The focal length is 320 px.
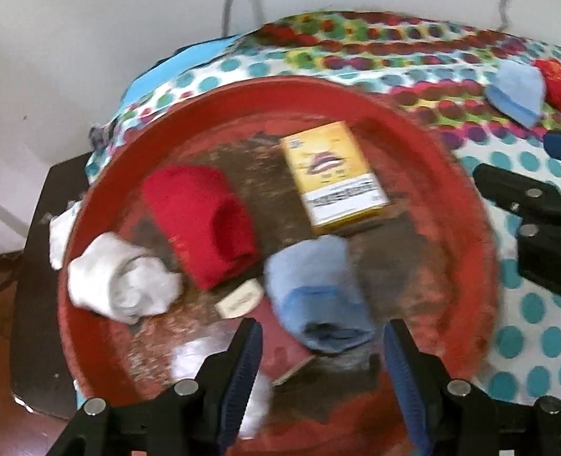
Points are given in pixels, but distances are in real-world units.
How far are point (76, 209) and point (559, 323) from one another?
2.163ft

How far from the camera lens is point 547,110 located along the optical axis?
0.253 meters

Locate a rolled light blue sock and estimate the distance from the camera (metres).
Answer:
[317, 297], 0.161 metres

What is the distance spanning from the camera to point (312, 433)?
0.554 ft

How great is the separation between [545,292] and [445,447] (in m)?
0.198

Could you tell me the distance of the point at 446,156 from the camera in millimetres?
203

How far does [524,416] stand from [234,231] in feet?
0.563

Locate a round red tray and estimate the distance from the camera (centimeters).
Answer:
(464, 213), 19.3 centimeters

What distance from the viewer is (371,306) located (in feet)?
0.657

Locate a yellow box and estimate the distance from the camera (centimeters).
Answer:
(333, 179), 21.5 centimeters

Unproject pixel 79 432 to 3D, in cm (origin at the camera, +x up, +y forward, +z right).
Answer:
(-5.0, 5.7, -5.3)

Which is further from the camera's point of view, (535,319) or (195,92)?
(195,92)

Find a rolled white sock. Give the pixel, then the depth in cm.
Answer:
(119, 281), 19.6 cm

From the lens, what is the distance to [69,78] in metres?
0.401

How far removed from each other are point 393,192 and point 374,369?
0.132 m

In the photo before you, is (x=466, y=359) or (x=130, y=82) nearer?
(x=466, y=359)

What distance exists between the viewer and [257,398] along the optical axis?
158 millimetres

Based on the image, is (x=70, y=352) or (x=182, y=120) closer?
(x=70, y=352)

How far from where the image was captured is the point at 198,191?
0.202m

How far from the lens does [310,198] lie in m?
0.211

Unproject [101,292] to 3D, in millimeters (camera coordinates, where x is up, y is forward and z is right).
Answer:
(-42, 190, -122)

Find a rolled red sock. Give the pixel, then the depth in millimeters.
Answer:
[202,224], 186 millimeters
